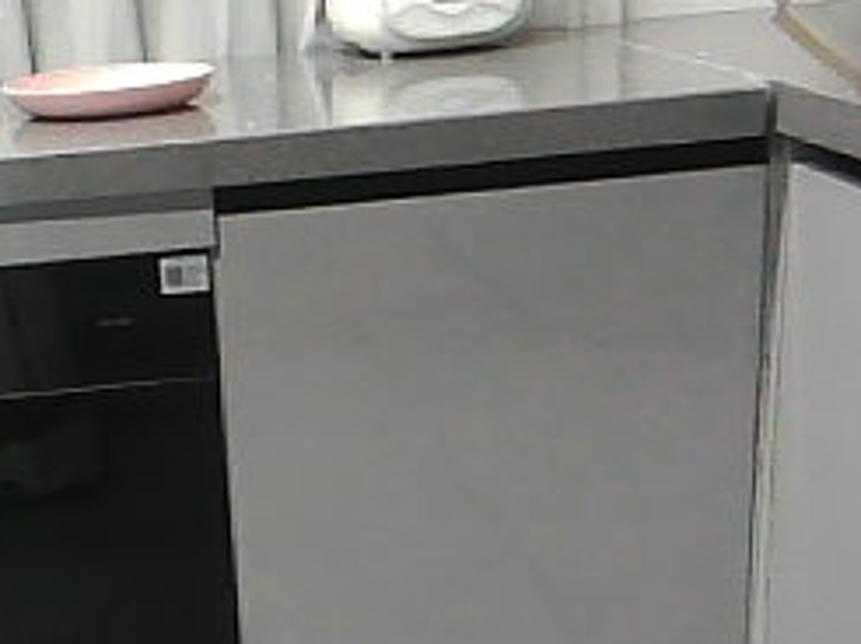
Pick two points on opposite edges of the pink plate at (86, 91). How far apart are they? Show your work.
Actual size ≈ 18.6 cm
Opposite edges: (5, 91), (204, 91)
Size in pixels = 204 − 5 = 199 px
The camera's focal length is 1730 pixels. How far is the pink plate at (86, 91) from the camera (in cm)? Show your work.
Distance from the camera = focal length × actual size ÷ size in pixels = 1730 × 18.6 ÷ 199 = 161.7 cm
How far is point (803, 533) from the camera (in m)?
1.463
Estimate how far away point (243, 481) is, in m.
1.516
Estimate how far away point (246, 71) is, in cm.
182.7
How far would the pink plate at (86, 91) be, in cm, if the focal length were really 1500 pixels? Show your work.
Distance from the camera = focal length × actual size ÷ size in pixels = 1500 × 18.6 ÷ 199 = 140.2 cm
